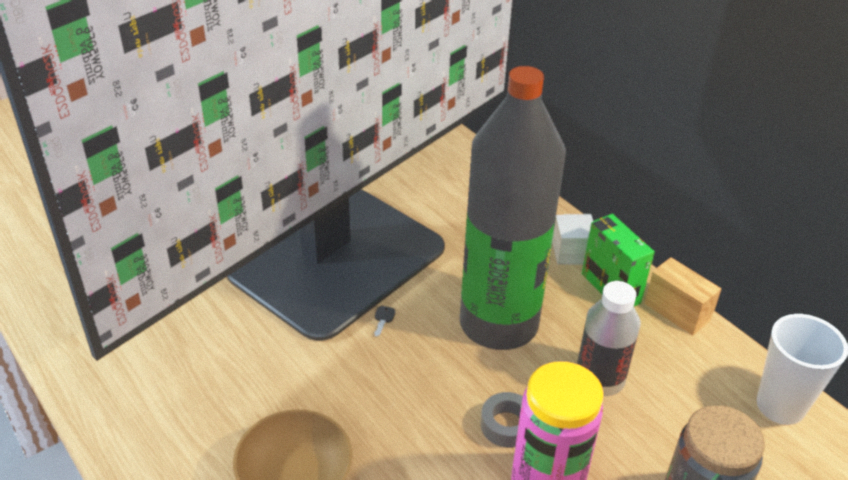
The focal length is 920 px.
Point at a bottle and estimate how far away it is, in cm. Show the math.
Pixel: (610, 337)
Edge pixels: (583, 332), (635, 344)
Size in pixels = sqrt((635 - 583)^2 + (344 - 332)^2) = 53 px
Physical size: about 5.0 cm
Distance = focal length * physical size / size in pixels = 920 * 5.0 / 53 = 86.8 cm
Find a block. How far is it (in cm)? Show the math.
Pixel: (682, 296)
Edge pixels: (651, 277), (711, 315)
Size in pixels = sqrt((711 - 651)^2 + (315 - 277)^2) = 71 px
Physical size: about 7.5 cm
Distance = focal length * physical size / size in pixels = 920 * 7.5 / 71 = 97.2 cm
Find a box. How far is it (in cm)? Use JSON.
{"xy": [616, 257], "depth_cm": 100.1}
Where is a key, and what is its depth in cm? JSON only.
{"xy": [383, 317], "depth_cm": 101.1}
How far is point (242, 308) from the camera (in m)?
1.022
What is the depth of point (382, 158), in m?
1.049
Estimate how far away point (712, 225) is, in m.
1.419
